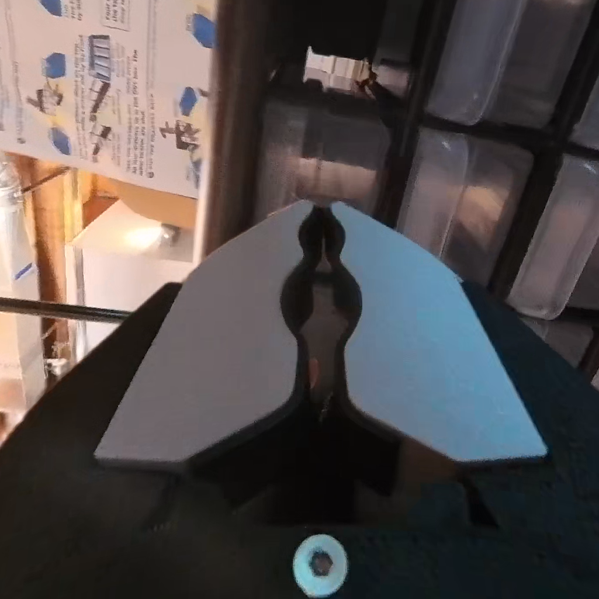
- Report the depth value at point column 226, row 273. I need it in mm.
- 99 mm
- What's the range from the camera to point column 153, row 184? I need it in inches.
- 18.6 in
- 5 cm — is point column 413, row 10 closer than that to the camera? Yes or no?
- no
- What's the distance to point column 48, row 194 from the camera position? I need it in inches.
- 188.6 in
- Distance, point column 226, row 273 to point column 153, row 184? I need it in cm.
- 41.1 cm
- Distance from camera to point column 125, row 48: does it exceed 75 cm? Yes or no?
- no
